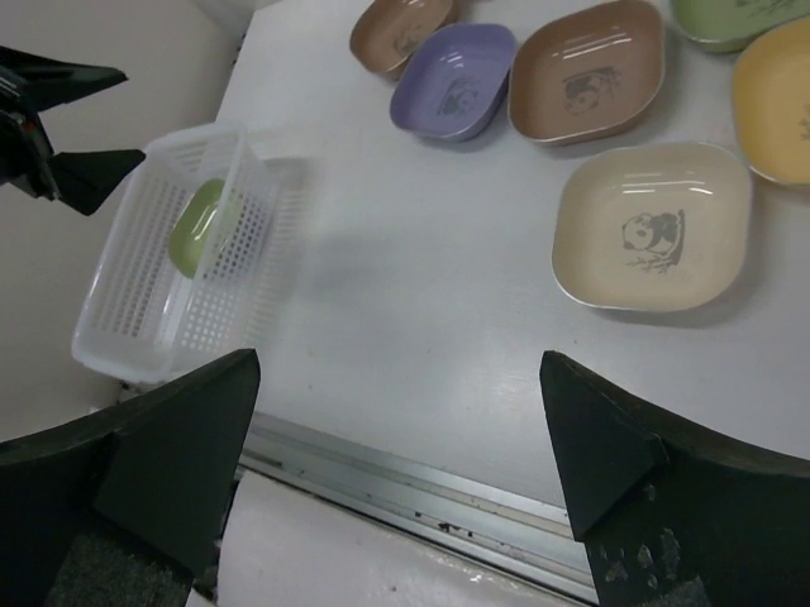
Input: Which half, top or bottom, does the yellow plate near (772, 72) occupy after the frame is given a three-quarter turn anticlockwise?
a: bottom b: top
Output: a
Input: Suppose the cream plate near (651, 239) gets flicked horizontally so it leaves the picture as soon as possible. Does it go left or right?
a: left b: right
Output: b
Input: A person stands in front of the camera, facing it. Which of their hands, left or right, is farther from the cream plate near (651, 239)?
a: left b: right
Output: b
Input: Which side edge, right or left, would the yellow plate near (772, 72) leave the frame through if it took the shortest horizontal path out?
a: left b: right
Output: b
